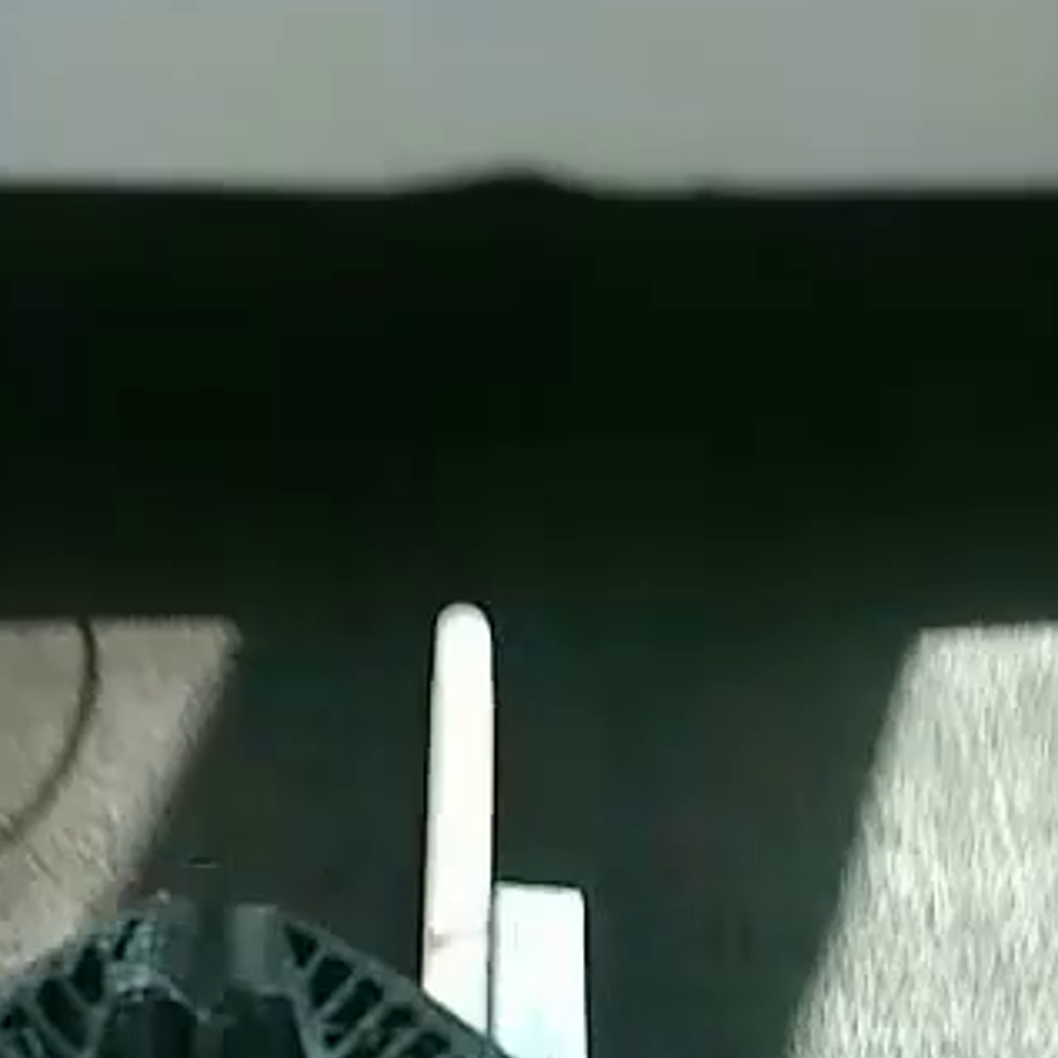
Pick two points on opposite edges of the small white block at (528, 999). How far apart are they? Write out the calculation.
True size: about 1.8 cm
Edges: (492, 999), (585, 999)
Apparent size = 585 - 492 = 93 px
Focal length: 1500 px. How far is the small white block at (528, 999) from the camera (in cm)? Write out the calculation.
Depth = focal length * true size / apparent size = 1500 * 1.8 / 93 = 29.0 cm
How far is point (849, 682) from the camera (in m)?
0.329
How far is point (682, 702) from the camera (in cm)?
32.7
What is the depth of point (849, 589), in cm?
34.1
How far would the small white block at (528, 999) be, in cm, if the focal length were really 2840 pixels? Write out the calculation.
Depth = focal length * true size / apparent size = 2840 * 1.8 / 93 = 55.0 cm
